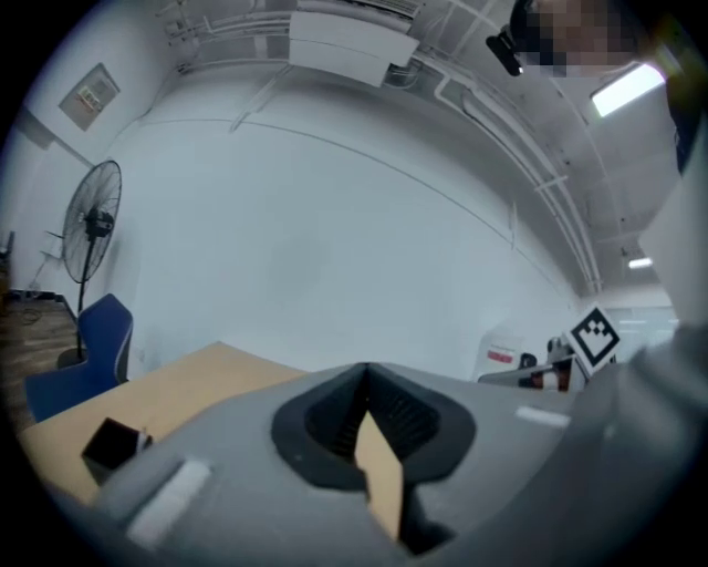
**Give me the depth of the spot at pixel [326, 183].**
103.0 centimeters.

**Is the spot at pixel [458, 264] at less than 90 centimeters from the camera?**
no

**If you measured straight from the spot at pixel [458, 264] to the spot at pixel [475, 322] with a ruler, what would you get?**
51.8 centimeters or so.

**Less than 60 centimeters between the lens and the spot at pixel [475, 322]?**
no

**Which one is closer up, the spot at pixel [384, 152] or the spot at pixel [453, 169]?**
The spot at pixel [384, 152] is the nearer one.

**Give me the range from the camera to the spot at pixel [376, 306].**
102.1 centimeters, roughly.

**Length of the straight line joining the spot at pixel [384, 152] and the spot at pixel [453, 169]?**
They're about 75.9 centimeters apart.

